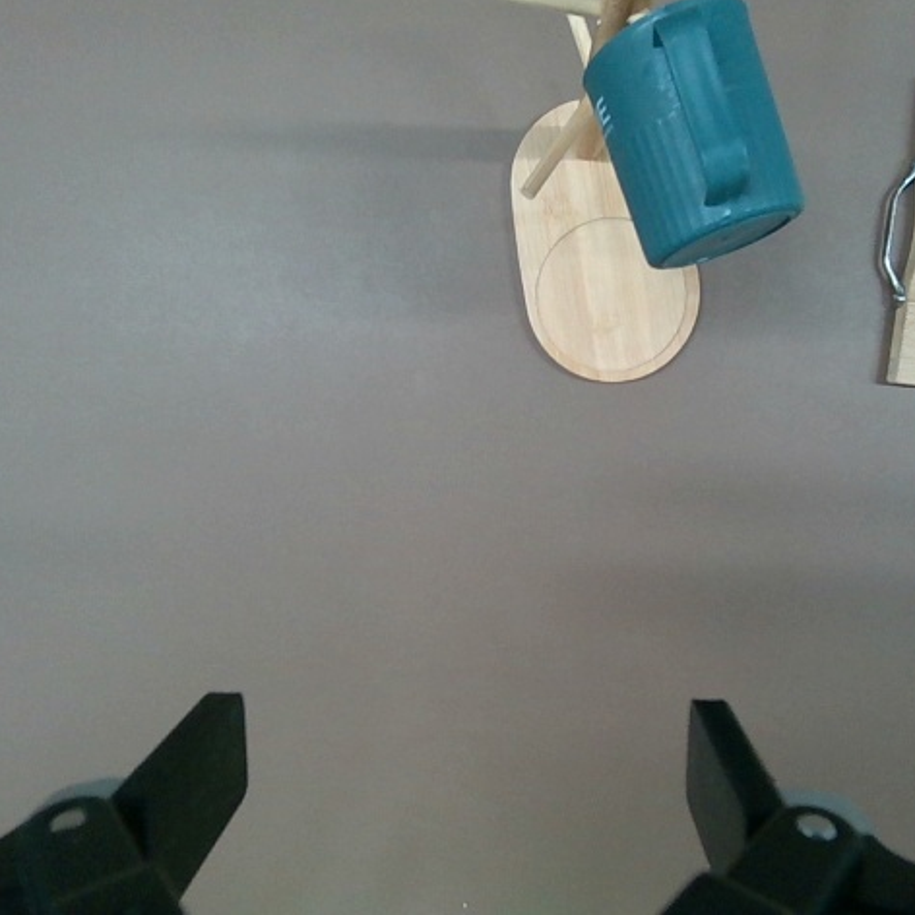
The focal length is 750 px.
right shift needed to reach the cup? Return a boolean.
True
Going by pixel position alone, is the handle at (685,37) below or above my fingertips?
The handle at (685,37) appears above the fingertips in the frame.
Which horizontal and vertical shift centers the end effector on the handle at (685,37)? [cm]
For a straight-on approach to the handle at (685,37), shift the end effector 7.9 cm right and 22.1 cm up.
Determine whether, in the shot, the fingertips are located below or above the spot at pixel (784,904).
The fingertips appear above the spot at pixel (784,904) in the shot.
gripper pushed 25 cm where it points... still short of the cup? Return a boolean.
False
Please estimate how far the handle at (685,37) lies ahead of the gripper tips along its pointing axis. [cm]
Measured along the approach axis, the fingertips are short of the handle at (685,37) by 16.0 cm.
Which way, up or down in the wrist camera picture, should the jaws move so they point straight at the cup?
To line up on the cup, the camera view shows the gripper should go up.
